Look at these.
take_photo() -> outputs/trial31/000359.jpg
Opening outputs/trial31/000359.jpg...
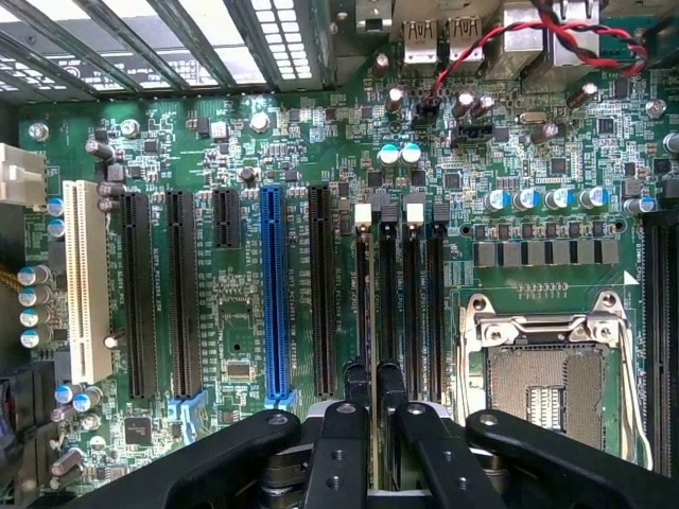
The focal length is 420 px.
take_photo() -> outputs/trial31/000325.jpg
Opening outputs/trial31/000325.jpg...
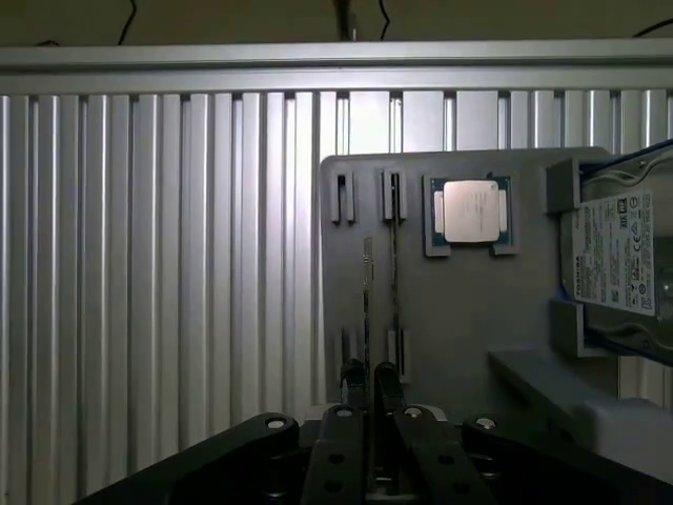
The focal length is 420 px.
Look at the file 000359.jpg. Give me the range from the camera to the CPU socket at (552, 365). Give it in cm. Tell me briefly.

About 18.0cm.

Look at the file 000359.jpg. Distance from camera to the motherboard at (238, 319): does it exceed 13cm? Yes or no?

yes

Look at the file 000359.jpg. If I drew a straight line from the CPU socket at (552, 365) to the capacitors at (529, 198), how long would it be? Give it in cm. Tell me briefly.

7.3cm

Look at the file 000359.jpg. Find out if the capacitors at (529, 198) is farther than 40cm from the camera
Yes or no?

no

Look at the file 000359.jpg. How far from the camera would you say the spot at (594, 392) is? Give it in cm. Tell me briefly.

Its depth is about 18.0cm.

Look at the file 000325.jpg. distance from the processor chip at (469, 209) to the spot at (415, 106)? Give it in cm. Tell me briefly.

Around 8.8cm, point to point.

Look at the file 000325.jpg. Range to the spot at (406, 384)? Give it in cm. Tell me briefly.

Close to 29.4cm.

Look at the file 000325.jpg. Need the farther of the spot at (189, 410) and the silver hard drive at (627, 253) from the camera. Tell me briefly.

Probably the spot at (189, 410).

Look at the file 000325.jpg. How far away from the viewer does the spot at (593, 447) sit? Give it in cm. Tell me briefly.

Roughly 15.9cm from the viewpoint.

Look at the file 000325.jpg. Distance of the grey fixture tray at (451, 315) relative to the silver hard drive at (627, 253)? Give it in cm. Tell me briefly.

Best guess: 11.5cm.

